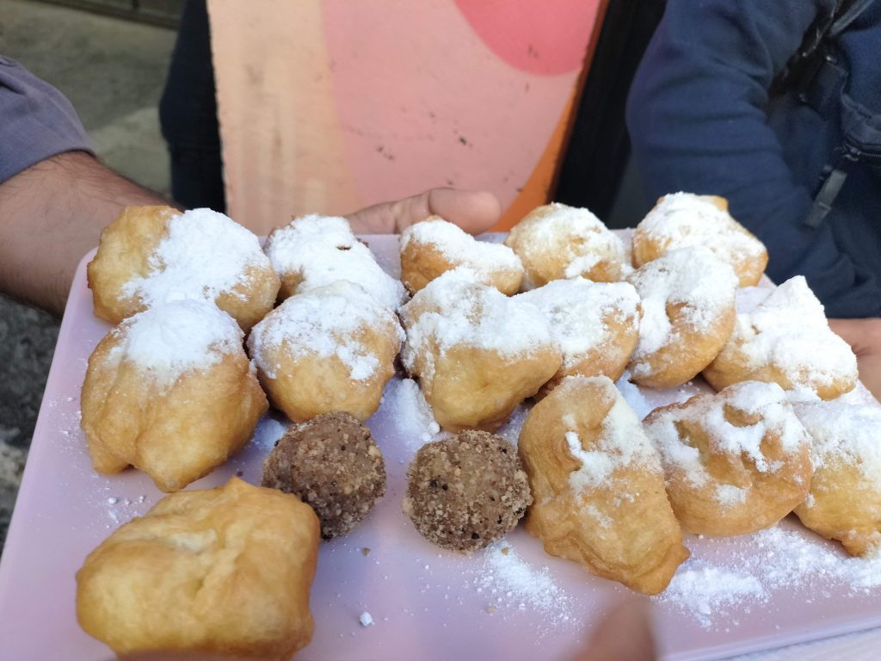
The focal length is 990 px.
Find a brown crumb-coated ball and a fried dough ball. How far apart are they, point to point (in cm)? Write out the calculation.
Brown crumb-coated ball: pixel (466, 490), depth ≈ 29.2 cm
Fried dough ball: pixel (600, 485), depth ≈ 29.8 cm
Gap across the image ≈ 4.0 cm
Depth gap = 29.8 - 29.2 = 0.6 cm
Distance = √(gap across the image² + depth gap²) = √(4.0² + 0.6²) = 4.0 cm
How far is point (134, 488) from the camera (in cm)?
30.1
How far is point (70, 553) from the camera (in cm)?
28.1
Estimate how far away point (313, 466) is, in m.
0.288
